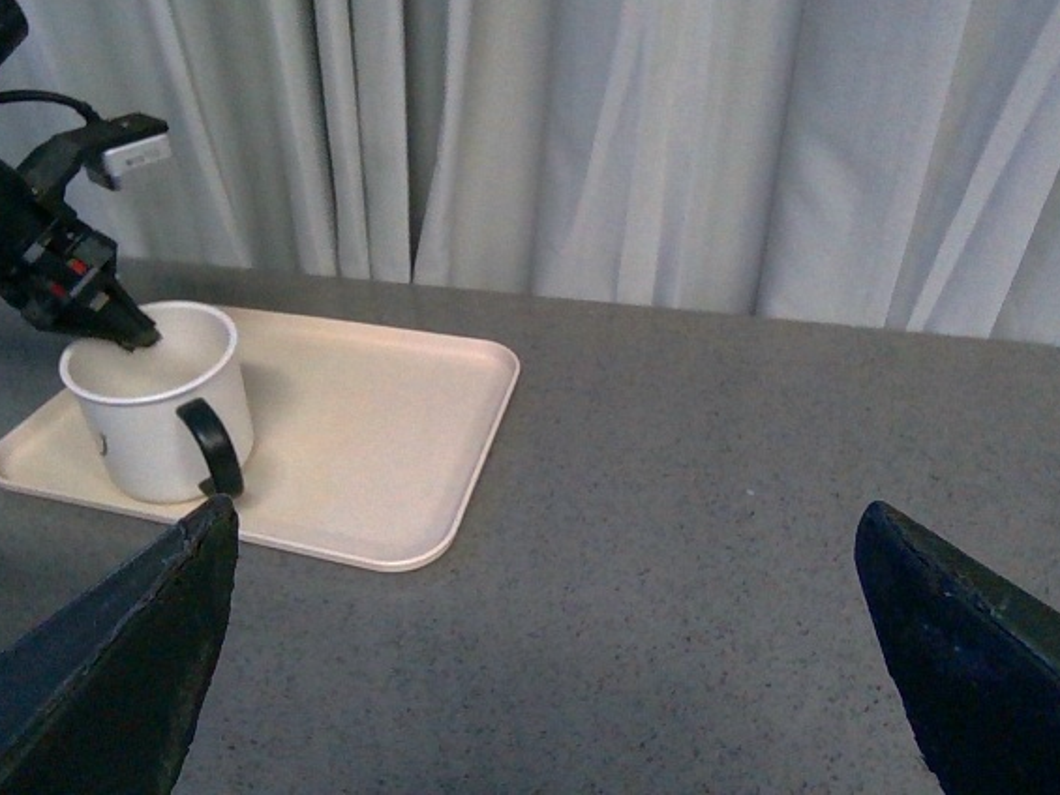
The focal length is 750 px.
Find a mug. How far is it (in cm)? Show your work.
Location: (149, 402)
Opposite edges: (93, 439), (239, 366)
Span in pixels = sqrt((239 - 93)**2 + (439 - 366)**2) = 163 px
Real span ~ 8.9 cm
Distance = focal length * real span / span in pixels = 750 * 8.9 / 163 = 41.0 cm
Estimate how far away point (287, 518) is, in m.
0.429
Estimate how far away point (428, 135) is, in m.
0.604
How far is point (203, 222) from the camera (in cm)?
70.4
